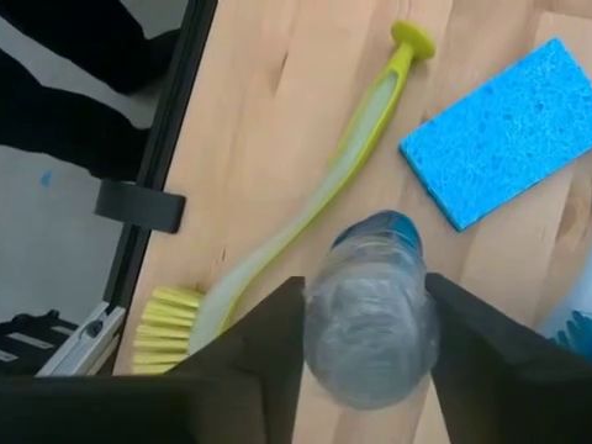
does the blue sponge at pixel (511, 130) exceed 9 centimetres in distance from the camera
yes

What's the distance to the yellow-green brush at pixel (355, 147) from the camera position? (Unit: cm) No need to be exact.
23

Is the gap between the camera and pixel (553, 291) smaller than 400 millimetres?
yes

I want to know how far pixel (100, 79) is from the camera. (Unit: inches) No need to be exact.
45

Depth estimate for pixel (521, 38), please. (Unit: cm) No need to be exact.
23

